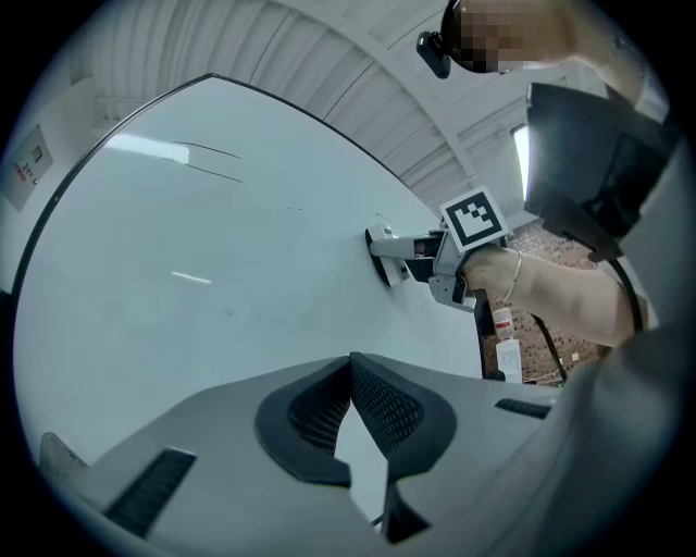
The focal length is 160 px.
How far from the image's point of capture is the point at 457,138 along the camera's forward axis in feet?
3.491

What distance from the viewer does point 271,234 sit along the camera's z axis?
0.597 feet

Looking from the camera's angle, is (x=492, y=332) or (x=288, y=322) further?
(x=492, y=332)

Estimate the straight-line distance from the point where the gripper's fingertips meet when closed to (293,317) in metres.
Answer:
0.091

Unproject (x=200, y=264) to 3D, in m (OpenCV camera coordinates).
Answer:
(-0.140, -0.012, 0.124)

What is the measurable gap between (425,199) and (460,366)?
2.096 m

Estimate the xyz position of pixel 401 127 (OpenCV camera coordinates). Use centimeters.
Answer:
(47.7, -134.3, 113.0)

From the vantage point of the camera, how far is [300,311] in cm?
17.7

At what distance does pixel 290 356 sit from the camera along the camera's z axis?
154mm

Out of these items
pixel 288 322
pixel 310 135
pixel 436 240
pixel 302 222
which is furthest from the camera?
pixel 310 135

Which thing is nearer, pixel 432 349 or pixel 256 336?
pixel 256 336

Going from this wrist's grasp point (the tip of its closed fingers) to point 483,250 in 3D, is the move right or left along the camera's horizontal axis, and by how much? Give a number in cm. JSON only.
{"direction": "right", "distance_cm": 15.2}

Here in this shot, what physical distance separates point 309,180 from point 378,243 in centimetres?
16.0

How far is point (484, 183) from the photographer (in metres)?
1.526

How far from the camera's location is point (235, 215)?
0.519 feet

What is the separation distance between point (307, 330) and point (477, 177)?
2.396 m

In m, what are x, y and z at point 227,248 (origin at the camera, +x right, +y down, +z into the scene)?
(-0.124, -0.030, 0.145)

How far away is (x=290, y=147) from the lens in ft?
0.816

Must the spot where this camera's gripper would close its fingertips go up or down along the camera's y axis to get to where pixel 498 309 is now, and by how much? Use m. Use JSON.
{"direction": "down", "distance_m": 0.394}

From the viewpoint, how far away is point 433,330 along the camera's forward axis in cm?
35.4

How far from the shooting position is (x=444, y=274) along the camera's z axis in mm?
194

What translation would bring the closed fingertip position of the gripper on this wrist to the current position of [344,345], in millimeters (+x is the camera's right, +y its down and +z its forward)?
(-14, 32, 87)

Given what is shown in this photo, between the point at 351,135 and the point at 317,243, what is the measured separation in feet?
5.231

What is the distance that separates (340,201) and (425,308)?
0.969 ft

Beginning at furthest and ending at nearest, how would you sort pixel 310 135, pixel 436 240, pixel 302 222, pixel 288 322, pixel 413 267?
pixel 310 135, pixel 413 267, pixel 302 222, pixel 436 240, pixel 288 322

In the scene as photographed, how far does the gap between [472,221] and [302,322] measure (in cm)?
22.3

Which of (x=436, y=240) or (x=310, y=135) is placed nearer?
(x=436, y=240)
